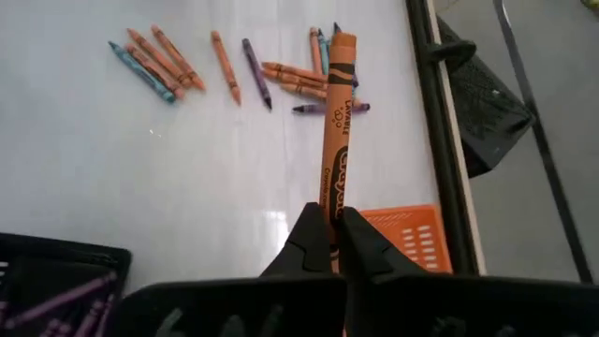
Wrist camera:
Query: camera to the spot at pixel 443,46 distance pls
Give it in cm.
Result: approximately 37.8 centimeters
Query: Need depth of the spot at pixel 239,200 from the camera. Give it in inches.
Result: approximately 11.7 inches
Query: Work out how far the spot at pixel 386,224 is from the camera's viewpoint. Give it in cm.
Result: approximately 29.2 centimeters
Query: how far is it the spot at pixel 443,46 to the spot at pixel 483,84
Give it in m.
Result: approximately 0.481 meters
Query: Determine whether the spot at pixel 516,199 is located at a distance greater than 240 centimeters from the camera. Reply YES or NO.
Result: NO
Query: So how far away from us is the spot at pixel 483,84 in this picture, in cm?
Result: approximately 76.2 centimeters
